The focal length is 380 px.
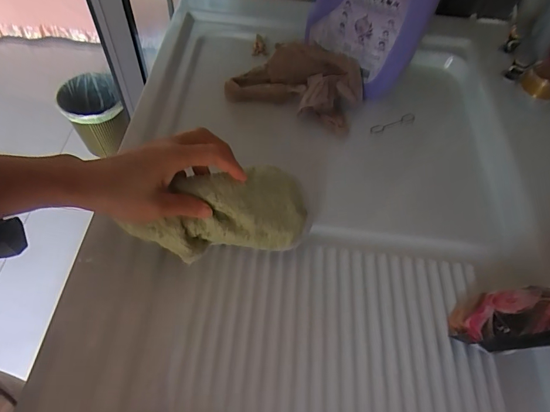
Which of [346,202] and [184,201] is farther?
[346,202]

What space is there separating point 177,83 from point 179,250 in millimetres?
609

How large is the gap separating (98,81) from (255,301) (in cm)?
138.9

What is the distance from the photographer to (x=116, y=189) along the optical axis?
310mm

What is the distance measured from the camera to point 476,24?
26.55 inches

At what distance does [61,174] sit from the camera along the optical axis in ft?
0.98

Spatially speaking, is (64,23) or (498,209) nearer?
(498,209)

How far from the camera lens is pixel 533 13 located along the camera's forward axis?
64.9cm

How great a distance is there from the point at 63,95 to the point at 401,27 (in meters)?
1.52

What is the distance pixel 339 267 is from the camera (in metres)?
0.45

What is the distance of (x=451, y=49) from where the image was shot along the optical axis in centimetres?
63.4

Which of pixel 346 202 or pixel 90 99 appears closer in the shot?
pixel 346 202

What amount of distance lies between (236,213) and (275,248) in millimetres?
66

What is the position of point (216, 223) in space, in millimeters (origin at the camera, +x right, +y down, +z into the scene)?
(-56, 17, 368)

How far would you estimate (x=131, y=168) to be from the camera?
31.3 cm

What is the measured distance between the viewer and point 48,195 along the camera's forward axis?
0.996 feet

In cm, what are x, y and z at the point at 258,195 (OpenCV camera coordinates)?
(-1.7, -1.1, 38.8)

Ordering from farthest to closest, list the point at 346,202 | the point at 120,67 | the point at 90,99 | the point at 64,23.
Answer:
the point at 64,23 > the point at 90,99 > the point at 120,67 > the point at 346,202

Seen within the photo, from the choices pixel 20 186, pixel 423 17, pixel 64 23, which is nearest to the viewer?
pixel 20 186

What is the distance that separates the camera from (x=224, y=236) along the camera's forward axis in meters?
0.38

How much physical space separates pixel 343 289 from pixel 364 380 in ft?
0.33

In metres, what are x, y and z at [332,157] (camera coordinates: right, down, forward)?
(0.095, -0.079, 0.627)

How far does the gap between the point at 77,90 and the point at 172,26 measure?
0.88 metres
